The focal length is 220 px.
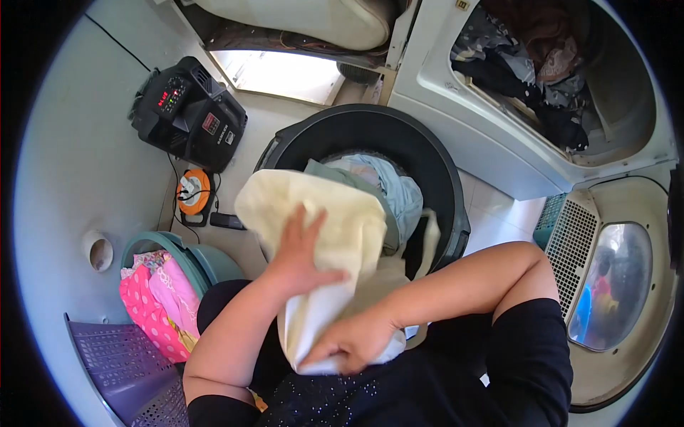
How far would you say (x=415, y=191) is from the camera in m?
0.73

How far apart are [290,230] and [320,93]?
0.69 m

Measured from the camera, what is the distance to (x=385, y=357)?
0.25m

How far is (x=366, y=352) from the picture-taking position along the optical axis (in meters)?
0.22

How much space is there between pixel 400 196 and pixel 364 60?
0.44m

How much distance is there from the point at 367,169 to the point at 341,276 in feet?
1.52

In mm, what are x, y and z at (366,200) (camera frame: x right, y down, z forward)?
(27, -32, 391)

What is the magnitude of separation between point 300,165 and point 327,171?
0.12m

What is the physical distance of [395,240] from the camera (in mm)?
683

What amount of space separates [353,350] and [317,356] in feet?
0.16

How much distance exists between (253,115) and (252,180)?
59.0 centimetres

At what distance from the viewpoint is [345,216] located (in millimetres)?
384

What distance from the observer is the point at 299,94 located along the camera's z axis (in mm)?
786

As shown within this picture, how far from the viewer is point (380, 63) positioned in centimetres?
44.4

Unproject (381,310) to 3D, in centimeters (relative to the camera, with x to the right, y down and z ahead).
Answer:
(3.4, 10.6, 23.3)

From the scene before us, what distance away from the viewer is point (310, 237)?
0.34 meters

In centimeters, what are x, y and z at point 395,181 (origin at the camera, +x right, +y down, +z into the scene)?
(14.5, -12.3, 70.9)

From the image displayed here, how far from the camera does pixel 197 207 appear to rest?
689mm
